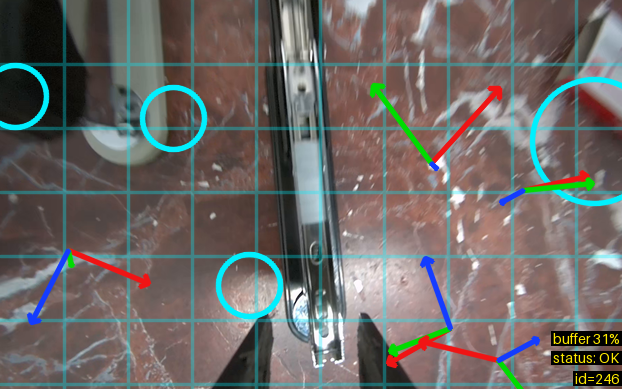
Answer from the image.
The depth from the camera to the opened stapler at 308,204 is 11 cm.
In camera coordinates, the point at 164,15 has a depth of 12 cm.
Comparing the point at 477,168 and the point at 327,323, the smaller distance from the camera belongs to the point at 327,323.
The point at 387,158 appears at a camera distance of 14 cm.
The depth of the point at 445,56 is 14 cm.
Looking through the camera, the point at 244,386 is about 6 cm away.
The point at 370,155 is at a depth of 14 cm.
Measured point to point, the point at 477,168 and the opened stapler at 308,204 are 12 cm apart.
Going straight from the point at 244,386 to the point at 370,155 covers 12 cm.
